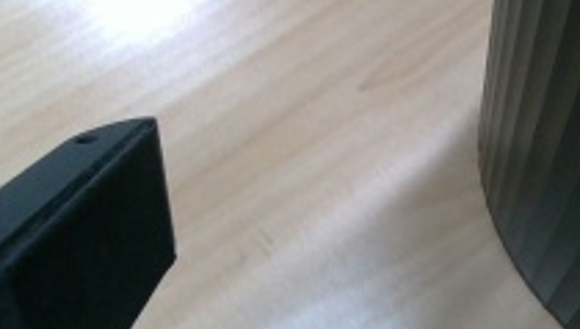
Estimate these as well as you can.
### Tell me how far into the scene point (92, 111) sits, measured from the camera. A rough figure will do. Say it as you would aloud.
twenty-six centimetres

### At what distance from the camera does point (236, 153) appear? A rough figure will do. Say it as you would aloud.
twenty-four centimetres

### Find the distance between point (498, 211) and the camera. A rough figure will do. Say it as you would aloud.
twenty centimetres

### What's the camera's distance to point (125, 6)? A rough figure will do. Say it as you would aloud.
twenty-nine centimetres

### How far from the camera would you say point (95, 222) is? A rough figure will do. Say it as you would aloud.
eight centimetres

### I'm wondering how far point (396, 241) is from point (125, 6). A rough figure will do. Say it as you would aloud.
seventeen centimetres

### Which is nearest the camera out of point (396, 241) and point (84, 34)?
point (396, 241)

